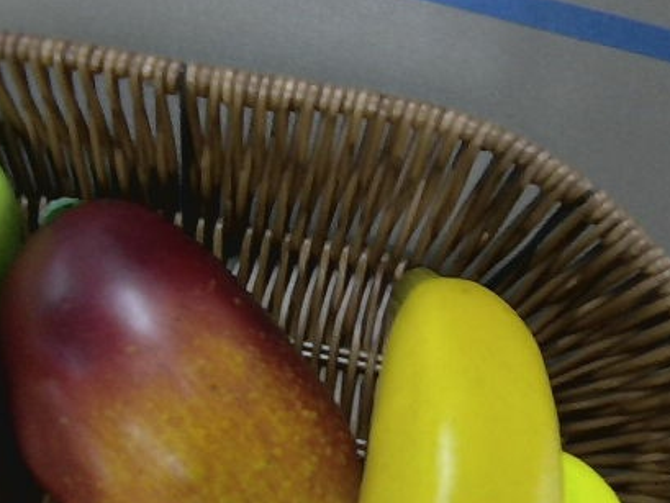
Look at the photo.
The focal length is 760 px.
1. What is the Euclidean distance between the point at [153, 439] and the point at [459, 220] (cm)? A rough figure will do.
10 centimetres.
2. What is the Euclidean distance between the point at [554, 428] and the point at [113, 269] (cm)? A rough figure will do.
10 centimetres.
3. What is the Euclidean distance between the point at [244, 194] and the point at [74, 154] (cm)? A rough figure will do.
5 centimetres.
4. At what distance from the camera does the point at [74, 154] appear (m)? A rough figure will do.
0.21 metres.
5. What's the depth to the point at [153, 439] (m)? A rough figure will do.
0.16 metres.
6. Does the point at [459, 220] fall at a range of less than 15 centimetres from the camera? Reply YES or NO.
NO.
